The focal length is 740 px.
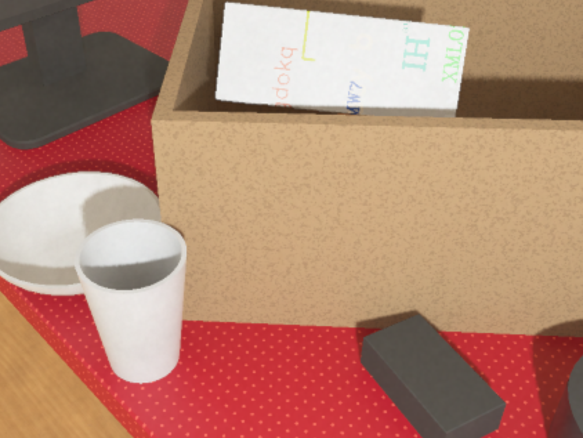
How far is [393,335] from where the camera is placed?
0.50m

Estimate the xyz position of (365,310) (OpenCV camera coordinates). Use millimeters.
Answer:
(52, 64, 527)

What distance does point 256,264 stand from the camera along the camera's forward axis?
0.50 metres

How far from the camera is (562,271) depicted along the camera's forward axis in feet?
1.64

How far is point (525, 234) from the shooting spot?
0.48 meters

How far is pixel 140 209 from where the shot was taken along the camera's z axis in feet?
1.99

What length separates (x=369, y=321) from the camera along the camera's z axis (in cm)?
53.4

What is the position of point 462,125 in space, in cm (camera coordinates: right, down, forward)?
(9.9, -5.5, 43.5)

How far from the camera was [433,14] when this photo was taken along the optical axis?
650 millimetres

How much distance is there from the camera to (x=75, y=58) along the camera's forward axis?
79.6 cm

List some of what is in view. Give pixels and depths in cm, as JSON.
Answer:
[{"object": "bowl", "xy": [57, 225], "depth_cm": 60.7}, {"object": "box", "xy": [431, 384], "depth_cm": 46.7}, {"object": "cup", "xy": [137, 314], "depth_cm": 44.0}]
